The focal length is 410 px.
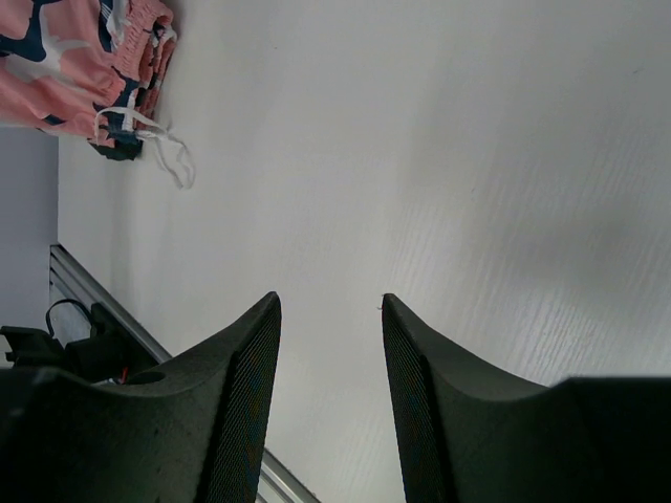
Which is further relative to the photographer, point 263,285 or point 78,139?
point 78,139

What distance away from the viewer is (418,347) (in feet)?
0.303

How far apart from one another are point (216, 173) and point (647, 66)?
33.6cm

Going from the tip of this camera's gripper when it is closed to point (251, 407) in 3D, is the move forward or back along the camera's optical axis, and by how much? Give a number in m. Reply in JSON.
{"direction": "back", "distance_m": 0.054}

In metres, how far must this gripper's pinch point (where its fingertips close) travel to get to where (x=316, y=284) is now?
0.181

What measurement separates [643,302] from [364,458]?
22.2cm

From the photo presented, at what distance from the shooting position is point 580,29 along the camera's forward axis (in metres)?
0.198

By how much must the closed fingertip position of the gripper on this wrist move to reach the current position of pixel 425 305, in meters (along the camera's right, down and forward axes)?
(0.060, 0.017, 0.119)

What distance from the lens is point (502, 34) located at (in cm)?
22.1

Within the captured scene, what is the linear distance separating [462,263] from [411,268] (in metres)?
0.036

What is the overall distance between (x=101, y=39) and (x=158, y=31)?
0.182 feet

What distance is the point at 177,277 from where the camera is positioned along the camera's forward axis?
46.7 cm

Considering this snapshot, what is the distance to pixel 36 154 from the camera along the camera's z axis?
2.242 ft

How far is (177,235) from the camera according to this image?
18.00 inches

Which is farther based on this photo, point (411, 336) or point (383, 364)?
point (383, 364)

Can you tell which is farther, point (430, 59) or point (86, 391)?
point (430, 59)

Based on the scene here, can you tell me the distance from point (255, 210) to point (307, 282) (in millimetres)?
86

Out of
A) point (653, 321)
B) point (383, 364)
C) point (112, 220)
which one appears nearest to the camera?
point (653, 321)

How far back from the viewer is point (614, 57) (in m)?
0.190

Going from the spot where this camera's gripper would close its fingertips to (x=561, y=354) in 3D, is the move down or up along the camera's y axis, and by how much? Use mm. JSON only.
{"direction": "down", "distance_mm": 38}

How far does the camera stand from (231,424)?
7.8 cm

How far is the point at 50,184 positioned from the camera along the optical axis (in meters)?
0.715

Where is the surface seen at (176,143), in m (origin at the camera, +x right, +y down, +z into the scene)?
(-0.172, -0.116, 0.439)

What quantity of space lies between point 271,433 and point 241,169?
0.249 metres

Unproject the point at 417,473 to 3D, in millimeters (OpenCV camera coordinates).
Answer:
(17, 46, 84)

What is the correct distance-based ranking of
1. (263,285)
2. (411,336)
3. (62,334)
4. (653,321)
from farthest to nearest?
(62,334) > (263,285) > (653,321) > (411,336)

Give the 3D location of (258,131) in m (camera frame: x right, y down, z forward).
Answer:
(-0.068, -0.103, 0.353)
